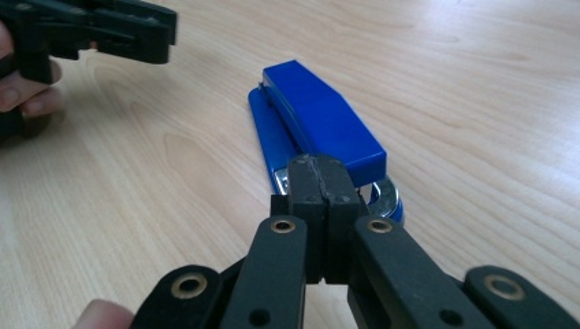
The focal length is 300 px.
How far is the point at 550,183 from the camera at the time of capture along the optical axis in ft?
0.49

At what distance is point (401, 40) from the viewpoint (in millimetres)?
253

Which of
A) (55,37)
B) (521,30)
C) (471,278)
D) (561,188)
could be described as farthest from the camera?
(521,30)

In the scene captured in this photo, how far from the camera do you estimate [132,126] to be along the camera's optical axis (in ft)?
0.74

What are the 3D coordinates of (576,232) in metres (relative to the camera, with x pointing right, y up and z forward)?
(0.129, -0.031, 0.133)

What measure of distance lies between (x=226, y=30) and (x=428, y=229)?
0.27m

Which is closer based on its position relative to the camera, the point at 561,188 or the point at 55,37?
the point at 561,188

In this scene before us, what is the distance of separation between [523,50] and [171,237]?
0.914ft

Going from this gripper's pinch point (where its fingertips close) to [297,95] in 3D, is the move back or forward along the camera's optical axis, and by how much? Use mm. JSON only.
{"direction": "forward", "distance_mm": 42}

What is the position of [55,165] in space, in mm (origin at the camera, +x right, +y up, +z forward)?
(-165, -1, 208)

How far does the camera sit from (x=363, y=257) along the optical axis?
6.7 centimetres

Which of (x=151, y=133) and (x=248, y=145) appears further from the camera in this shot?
(x=151, y=133)

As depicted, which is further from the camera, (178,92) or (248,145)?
(178,92)

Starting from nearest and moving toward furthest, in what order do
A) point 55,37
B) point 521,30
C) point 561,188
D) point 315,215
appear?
point 315,215 → point 561,188 → point 55,37 → point 521,30

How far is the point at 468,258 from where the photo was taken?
13.2cm

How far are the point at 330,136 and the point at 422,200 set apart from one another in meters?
0.07

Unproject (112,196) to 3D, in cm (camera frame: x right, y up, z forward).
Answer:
(-10.9, -2.0, 18.2)

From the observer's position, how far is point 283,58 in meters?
0.26

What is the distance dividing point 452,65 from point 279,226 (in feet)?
0.71

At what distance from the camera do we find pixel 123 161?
0.662ft

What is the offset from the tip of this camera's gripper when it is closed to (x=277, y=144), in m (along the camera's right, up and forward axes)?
(-0.016, 0.018, 0.063)

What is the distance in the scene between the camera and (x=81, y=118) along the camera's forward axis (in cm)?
24.0

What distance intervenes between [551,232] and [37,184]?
295 millimetres

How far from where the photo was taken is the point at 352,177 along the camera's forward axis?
101 millimetres

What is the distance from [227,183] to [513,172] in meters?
0.16

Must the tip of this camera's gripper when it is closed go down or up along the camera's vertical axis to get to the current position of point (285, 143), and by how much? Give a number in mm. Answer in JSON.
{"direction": "up", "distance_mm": 19}

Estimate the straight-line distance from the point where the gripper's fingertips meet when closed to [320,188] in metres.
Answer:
0.03
